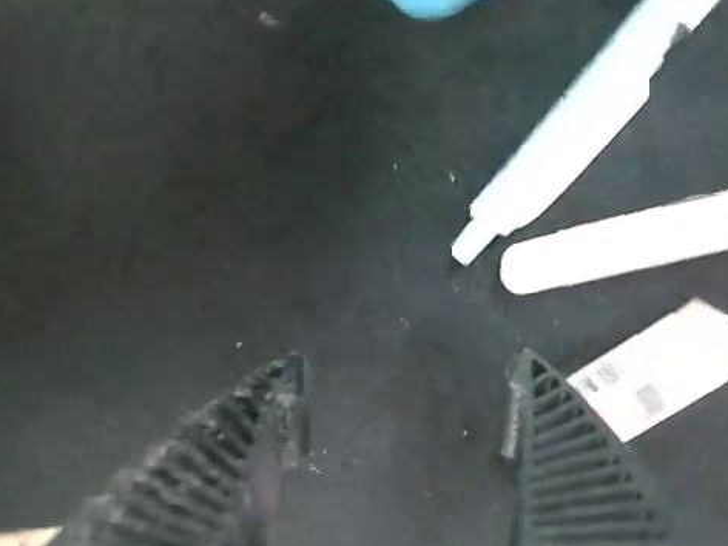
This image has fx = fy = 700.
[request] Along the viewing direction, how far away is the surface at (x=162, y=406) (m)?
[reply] About 0.184 m.
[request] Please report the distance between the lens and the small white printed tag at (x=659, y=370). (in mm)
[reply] About 176 mm.
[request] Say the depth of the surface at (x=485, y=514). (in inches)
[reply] Approximately 7.8 in.
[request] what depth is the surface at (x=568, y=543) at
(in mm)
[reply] Depth: 87 mm.
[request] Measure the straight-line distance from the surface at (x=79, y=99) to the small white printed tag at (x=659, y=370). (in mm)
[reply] Roughly 156 mm in a straight line.
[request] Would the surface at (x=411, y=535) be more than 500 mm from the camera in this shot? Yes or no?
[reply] no
